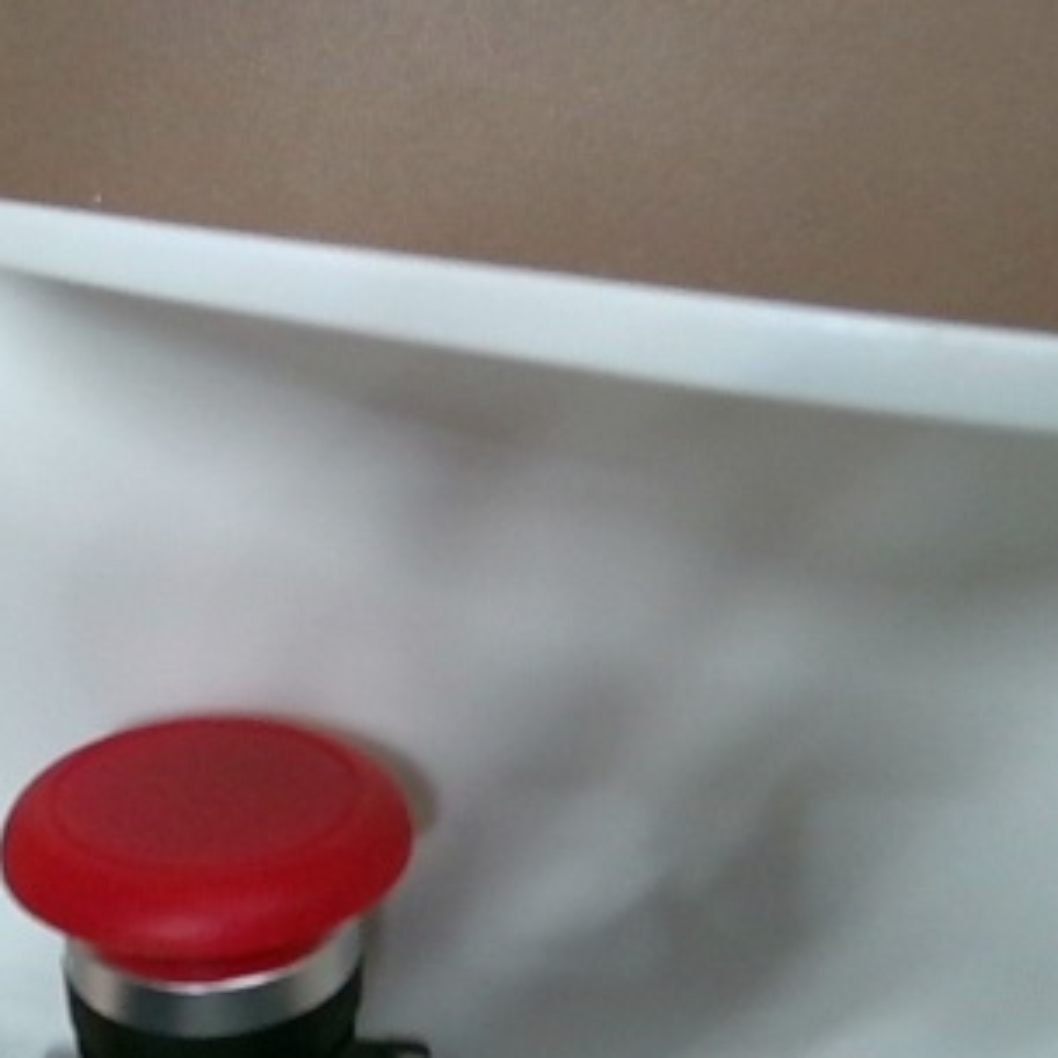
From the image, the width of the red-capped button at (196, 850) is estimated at 3.9 cm.
